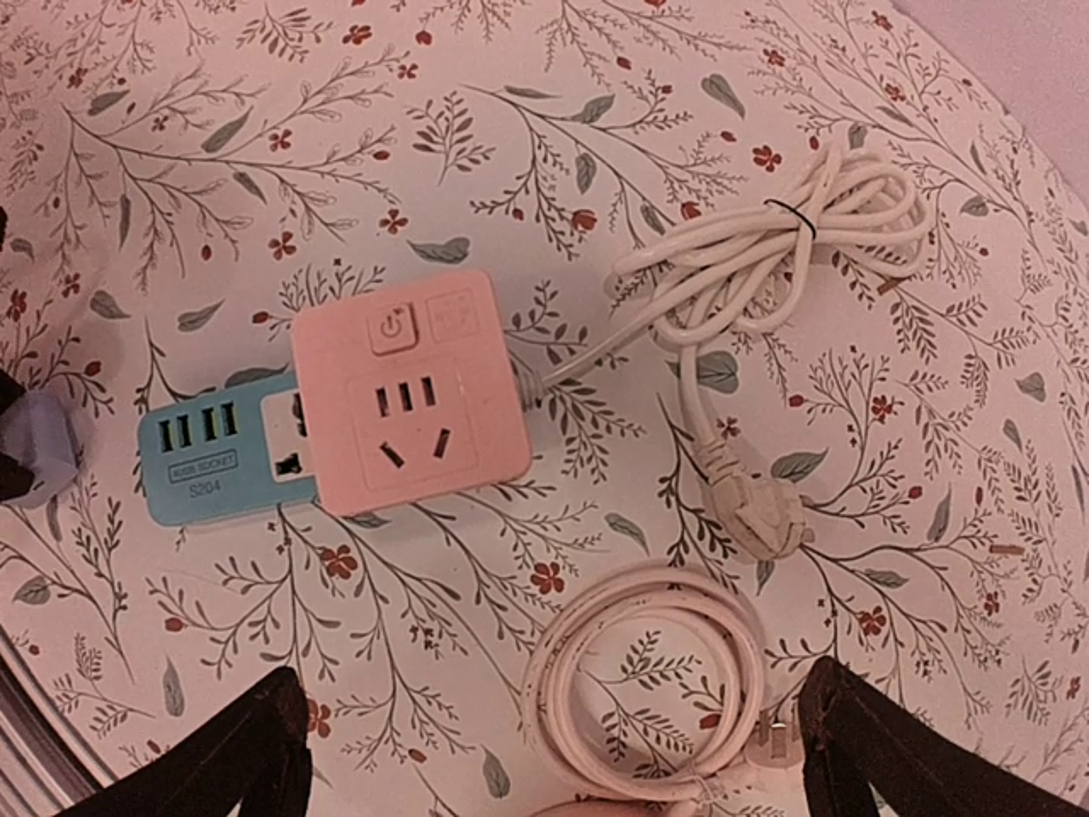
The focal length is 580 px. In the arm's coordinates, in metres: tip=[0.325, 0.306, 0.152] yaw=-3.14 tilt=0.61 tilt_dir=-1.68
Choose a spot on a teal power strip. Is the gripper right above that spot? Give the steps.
Teal power strip: at (225, 451)
Where the gripper would land: (525, 591)
Offset right in the picture ≈ -0.117 m
Offset up in the picture ≈ 0.055 m
Picture right, in the arm's axes = (cos(yaw), sin(yaw)) = (cos(-3.14), sin(-3.14)) = (-1.000, -0.002)
Picture up, in the arm's axes = (-sin(yaw), cos(yaw)) = (0.002, -1.000)
Move = offset right × picture right + offset up × picture up = -0.117 × (-1.000, -0.002) + 0.055 × (0.002, -1.000) = (0.117, -0.055) m
Target = tip + move = (0.325, 0.306) + (0.117, -0.055) = (0.442, 0.251) m
Length of the move = √(0.117² + (-0.055)²) = 0.129 m
Lined up (within 0.02 m)? 0.129 ≥ 0.02, so no
